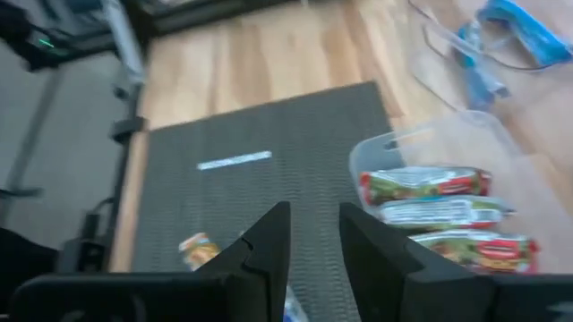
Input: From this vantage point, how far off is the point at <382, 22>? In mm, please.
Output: 466
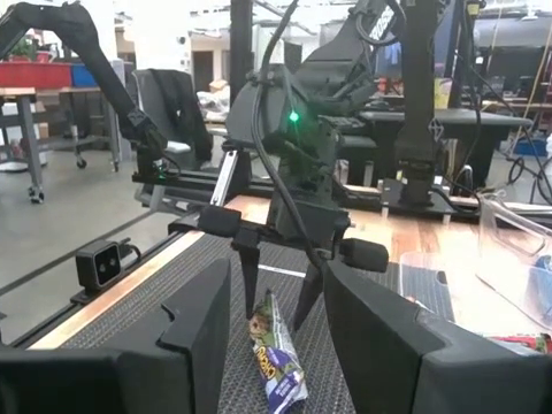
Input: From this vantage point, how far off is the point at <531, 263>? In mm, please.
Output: 542
